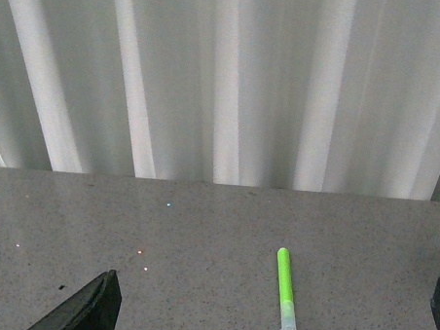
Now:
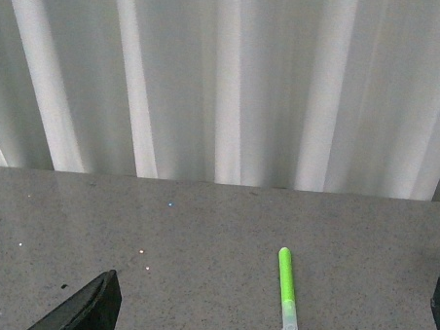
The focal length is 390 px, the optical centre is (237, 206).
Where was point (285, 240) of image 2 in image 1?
[284, 241]
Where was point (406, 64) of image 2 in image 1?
[404, 64]
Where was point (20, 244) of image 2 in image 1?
[18, 245]
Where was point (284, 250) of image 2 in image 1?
[283, 251]
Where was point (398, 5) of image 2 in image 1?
[396, 5]
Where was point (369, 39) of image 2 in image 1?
[367, 39]
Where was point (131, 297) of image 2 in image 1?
[129, 298]
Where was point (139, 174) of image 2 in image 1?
[137, 175]
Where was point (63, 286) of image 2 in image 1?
[61, 287]
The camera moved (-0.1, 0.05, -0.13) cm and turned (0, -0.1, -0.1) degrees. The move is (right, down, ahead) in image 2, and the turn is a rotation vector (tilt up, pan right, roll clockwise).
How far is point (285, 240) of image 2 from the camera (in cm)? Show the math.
Match in image 1: (284, 241)
Lens distortion: small
With the camera's turn undone = (284, 241) rotated by (0, 0.1, 0.1) degrees = (285, 241)
Disparity in y = 241 - 240 = 1 px, too small to triangulate
Depth: about 56.3 cm
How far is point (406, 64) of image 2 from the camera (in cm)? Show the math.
Match in image 1: (404, 64)
Lens distortion: small
With the camera's turn undone = (404, 64) rotated by (0, 0.1, 0.1) degrees = (405, 64)
Disparity in x = 405 - 406 = -1 px, too small to triangulate
Depth: about 59.5 cm
